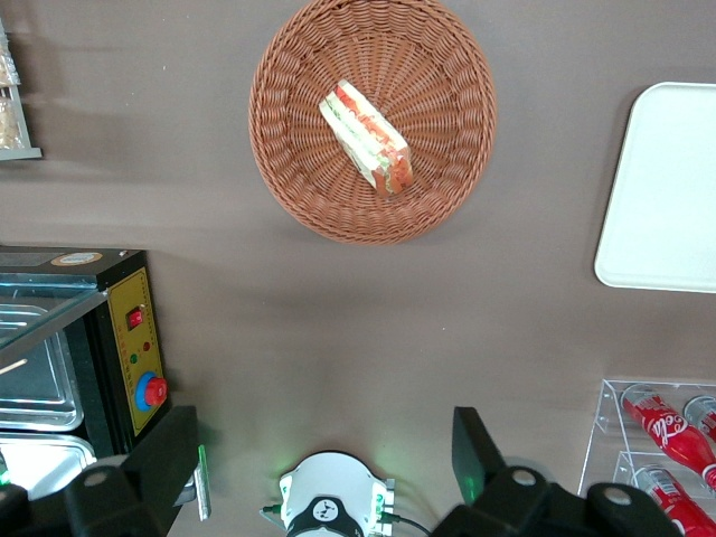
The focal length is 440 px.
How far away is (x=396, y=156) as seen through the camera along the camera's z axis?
45.7cm

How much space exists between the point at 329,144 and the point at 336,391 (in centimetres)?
38.8

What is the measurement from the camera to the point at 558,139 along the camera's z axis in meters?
0.56

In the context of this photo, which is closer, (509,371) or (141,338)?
(141,338)

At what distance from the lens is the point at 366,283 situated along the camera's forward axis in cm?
64.3

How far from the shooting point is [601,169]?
56.7cm

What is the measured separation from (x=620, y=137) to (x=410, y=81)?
27.9 centimetres

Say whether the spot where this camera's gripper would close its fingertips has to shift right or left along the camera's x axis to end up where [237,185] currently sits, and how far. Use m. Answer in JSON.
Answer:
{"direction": "left", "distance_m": 0.160}

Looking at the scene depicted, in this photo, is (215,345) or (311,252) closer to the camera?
(311,252)

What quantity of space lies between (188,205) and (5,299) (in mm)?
250

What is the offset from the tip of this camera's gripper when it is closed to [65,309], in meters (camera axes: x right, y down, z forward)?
(-0.317, -0.013, 0.317)

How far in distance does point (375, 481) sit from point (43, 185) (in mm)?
693

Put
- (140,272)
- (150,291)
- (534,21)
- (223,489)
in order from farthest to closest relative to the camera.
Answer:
(223,489)
(150,291)
(140,272)
(534,21)

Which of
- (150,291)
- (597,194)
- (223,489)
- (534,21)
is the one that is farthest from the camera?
(223,489)

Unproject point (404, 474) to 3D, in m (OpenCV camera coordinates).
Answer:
(0.076, 0.353, 0.761)

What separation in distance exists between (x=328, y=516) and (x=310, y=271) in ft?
1.16

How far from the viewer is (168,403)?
0.74m

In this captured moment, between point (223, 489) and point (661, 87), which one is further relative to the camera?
point (223, 489)

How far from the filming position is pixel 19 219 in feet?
2.10

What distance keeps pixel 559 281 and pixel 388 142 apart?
0.34m

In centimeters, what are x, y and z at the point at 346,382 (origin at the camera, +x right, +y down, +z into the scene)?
(-2.4, 17.4, 70.3)

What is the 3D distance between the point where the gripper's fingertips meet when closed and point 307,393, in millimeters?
575

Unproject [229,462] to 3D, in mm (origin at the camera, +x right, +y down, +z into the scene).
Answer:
(-236, 338, 776)

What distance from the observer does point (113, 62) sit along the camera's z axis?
56.0 centimetres

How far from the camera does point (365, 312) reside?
25.95 inches

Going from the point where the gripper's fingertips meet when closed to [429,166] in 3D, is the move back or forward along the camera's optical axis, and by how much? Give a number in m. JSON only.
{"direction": "forward", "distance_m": 0.406}

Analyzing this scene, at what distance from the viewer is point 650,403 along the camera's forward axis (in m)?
0.63
